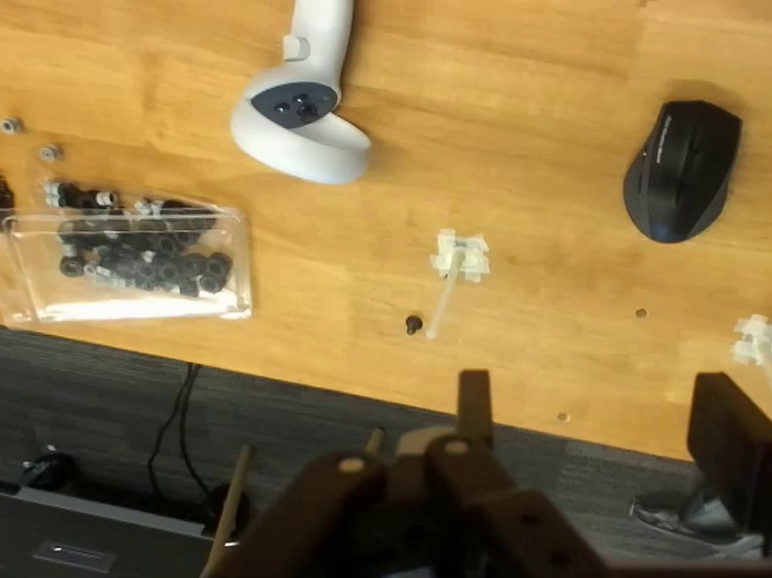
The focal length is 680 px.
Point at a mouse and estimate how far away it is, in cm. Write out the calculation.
Position in the image: (682, 167)
Edge pixels: (650, 238), (717, 106)
Span in the image = sqrt((717 - 650)^2 + (238 - 106)^2) = 148 px
Physical span ≈ 9.8 cm
Depth = focal length * physical span / span in the image = 680 * 9.8 / 148 = 45.0 cm
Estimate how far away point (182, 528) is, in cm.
188.5
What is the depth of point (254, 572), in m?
0.091
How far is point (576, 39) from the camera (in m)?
0.447
